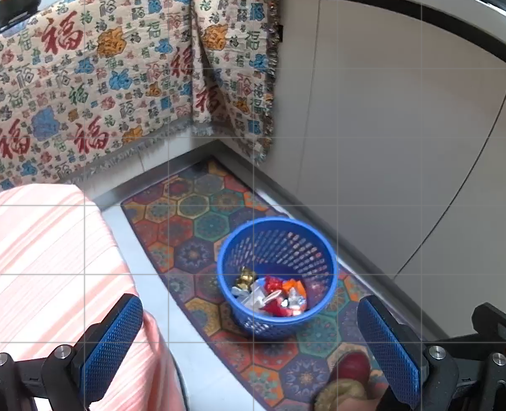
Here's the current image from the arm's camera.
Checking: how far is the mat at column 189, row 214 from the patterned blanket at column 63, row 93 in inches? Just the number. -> 24.0
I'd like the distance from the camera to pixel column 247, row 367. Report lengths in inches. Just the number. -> 21.9
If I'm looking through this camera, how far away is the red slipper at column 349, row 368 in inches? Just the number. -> 19.8
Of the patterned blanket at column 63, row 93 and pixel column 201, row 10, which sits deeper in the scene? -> pixel column 201, row 10
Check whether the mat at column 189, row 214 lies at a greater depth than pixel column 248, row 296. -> Yes.
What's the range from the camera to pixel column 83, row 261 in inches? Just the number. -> 9.8
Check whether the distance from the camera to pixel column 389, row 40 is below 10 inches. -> No.
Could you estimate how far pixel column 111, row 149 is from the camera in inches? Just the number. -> 29.2
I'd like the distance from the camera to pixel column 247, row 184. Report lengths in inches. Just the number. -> 41.5
